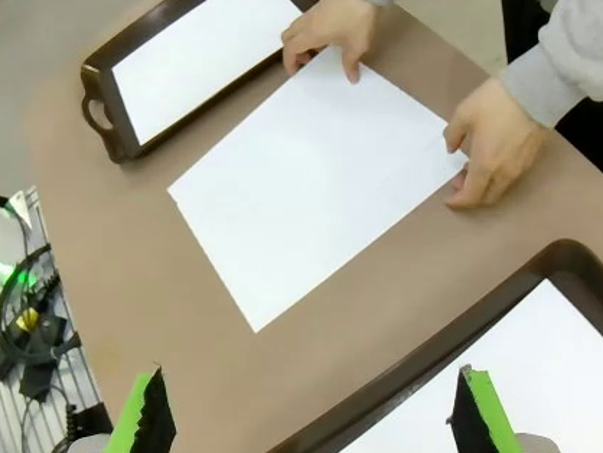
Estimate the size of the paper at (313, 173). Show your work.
Physical size ≈ 30.4 cm
Edges: (208, 258), (410, 96)
Apparent size = √((410 − 208)² + (258 − 96)²) = 259 px
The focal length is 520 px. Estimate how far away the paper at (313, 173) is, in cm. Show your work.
Distance from the camera = focal length × physical size / apparent size = 520 × 30.4 / 259 = 61.0 cm
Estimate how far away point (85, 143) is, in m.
0.76
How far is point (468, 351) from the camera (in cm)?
45.6
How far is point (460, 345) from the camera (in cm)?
46.0
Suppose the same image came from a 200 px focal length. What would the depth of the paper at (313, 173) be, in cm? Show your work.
Distance from the camera = focal length × physical size / apparent size = 200 × 30.4 / 259 = 23.5 cm
